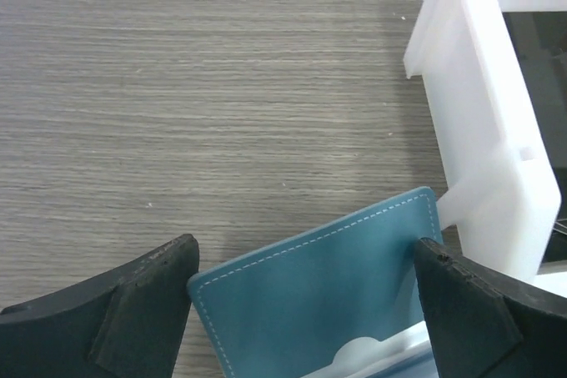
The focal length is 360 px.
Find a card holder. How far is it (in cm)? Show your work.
Pixel: (318, 291)
Edges: (211, 341), (412, 260)
Span in the image = √((412 − 211)² + (341 − 260)²) = 217 px
Actual span ≈ 8.1 cm
Distance = focal length × actual span / span in the image = 360 × 8.1 / 217 = 13.4 cm
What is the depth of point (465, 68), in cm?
14.3
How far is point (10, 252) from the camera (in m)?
0.18
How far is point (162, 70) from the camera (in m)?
0.22
